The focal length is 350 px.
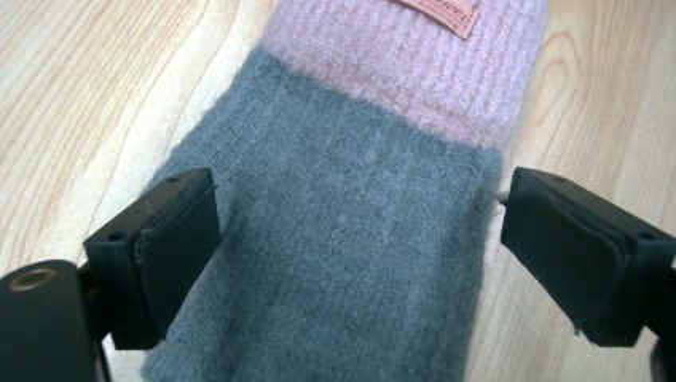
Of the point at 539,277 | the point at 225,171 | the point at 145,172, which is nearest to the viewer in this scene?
the point at 539,277

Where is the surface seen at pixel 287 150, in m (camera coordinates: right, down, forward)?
(-0.014, -0.012, 0.099)

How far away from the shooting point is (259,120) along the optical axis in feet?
0.337

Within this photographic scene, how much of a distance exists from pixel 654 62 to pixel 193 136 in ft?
0.593

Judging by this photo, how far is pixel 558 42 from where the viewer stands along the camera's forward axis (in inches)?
5.53

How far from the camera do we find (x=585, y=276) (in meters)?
0.067

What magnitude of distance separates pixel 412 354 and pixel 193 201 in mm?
72

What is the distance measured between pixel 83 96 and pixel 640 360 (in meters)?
0.215

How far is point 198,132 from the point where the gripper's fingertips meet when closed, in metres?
0.054

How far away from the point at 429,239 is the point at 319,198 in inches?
1.29

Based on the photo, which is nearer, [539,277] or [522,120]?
[539,277]

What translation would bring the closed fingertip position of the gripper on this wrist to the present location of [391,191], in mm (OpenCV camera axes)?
(10, 5, -13)

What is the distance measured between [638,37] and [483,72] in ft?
0.315

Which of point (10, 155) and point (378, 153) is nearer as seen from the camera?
point (378, 153)

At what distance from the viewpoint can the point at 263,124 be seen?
0.102 meters

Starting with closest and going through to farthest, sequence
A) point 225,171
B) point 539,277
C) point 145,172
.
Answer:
point 539,277 < point 225,171 < point 145,172

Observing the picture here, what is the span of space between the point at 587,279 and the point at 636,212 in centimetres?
8.4

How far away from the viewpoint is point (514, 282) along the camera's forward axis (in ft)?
0.391

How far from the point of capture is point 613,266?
6.1cm

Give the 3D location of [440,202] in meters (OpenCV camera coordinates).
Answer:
(0.029, 0.003, 0.098)

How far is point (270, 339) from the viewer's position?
9.5cm

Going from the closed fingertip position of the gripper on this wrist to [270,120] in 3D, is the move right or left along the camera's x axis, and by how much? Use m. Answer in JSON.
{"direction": "left", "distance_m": 0.025}

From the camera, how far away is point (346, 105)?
0.102 metres

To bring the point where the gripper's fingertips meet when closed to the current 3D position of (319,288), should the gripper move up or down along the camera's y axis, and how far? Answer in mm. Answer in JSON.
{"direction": "down", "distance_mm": 31}

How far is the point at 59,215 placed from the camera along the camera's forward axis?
122mm

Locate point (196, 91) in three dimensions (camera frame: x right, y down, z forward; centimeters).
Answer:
(-5.5, -3.9, 13.3)

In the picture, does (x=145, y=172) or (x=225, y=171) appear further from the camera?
(x=145, y=172)
